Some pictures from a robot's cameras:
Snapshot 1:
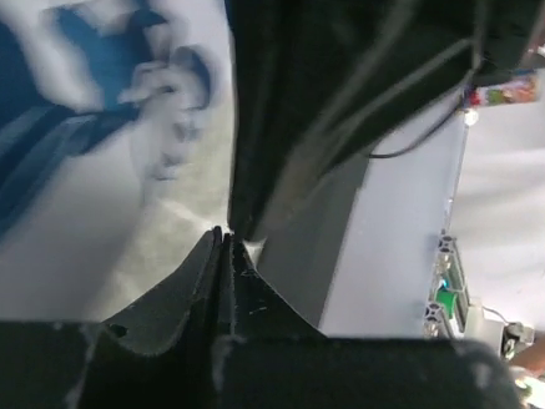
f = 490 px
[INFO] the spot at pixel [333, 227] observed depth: 426 mm
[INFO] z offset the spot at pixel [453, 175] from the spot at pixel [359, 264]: 391 mm
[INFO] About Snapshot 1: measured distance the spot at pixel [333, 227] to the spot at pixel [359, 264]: 86 mm
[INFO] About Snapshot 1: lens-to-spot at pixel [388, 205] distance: 565 mm
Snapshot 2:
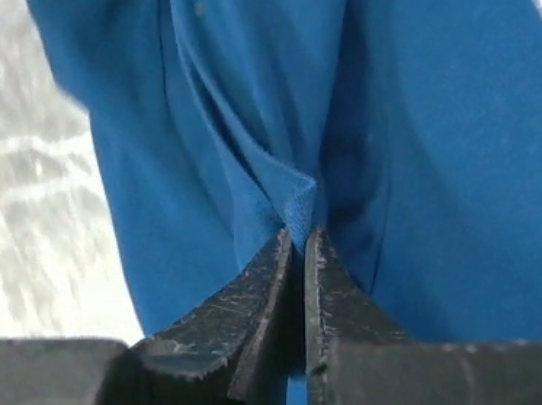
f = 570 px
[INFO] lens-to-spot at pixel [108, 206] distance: 305 mm
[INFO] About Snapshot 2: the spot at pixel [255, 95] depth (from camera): 190 mm
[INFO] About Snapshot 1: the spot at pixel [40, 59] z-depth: 150 mm
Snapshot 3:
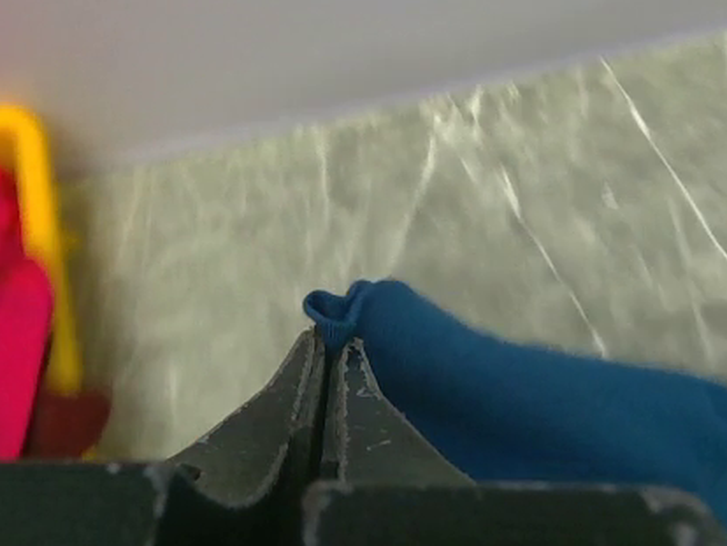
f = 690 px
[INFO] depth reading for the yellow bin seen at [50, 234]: 326 mm
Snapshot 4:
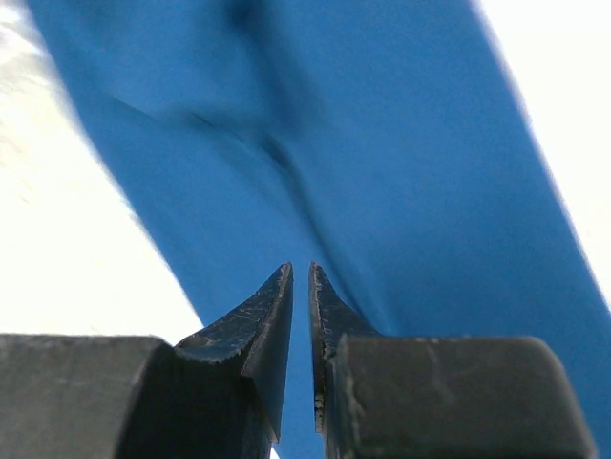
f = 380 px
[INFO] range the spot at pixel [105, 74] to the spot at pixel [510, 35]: 200 mm
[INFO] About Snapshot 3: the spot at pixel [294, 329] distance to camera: 379 mm
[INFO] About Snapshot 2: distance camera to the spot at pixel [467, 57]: 219 mm
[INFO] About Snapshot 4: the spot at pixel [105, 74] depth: 197 mm
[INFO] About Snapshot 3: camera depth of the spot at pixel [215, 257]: 389 mm
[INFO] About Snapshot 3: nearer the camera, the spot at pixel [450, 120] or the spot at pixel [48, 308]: The spot at pixel [48, 308]
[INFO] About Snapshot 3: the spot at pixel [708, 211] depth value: 411 mm
